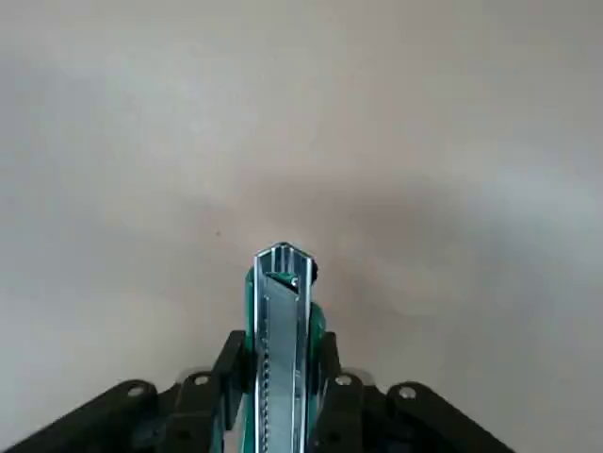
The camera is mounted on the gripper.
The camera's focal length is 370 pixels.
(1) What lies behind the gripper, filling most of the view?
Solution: A plain, pale greyish surface is behind the gripper.
(2) How far off is the spot at pixel (284, 367) from whoever took this picture?
Solution: 146 mm
(3) Report the point-to-point distance between the spot at pixel (284, 367) and the point at (589, 343).
Solution: 207 mm
(4) Checking: how far is the point at (225, 332) from my camera right now?
Solution: 232 mm
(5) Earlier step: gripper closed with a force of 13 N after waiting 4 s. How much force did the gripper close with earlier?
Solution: 13 N
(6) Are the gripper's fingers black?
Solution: Yes, they are black.
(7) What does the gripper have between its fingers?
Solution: A shiny silver and green object
